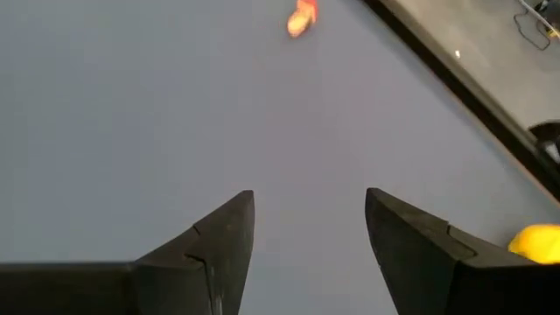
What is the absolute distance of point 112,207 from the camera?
190 millimetres

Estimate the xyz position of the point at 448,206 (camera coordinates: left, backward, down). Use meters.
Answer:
(-0.158, -0.265, 0.046)

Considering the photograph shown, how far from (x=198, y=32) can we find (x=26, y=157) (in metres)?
0.162

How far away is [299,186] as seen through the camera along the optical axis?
231 millimetres

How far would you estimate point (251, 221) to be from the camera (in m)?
0.097

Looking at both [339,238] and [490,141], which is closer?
[339,238]

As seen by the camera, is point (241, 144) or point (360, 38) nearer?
point (241, 144)

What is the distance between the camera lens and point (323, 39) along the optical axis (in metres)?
0.293

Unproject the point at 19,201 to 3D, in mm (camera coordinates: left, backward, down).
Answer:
(163, -177, 28)

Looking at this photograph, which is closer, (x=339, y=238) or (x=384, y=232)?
(x=384, y=232)

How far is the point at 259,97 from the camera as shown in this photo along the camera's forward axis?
9.82 inches

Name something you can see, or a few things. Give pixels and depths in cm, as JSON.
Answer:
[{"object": "lemon", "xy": [535, 241], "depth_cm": 24.0}]

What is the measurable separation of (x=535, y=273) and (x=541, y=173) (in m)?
0.357

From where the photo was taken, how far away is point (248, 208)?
91 mm

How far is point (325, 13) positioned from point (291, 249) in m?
0.247

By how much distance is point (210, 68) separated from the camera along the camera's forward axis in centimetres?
24.6

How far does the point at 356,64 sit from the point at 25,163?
0.287 metres

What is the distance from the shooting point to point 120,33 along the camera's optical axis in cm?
23.4
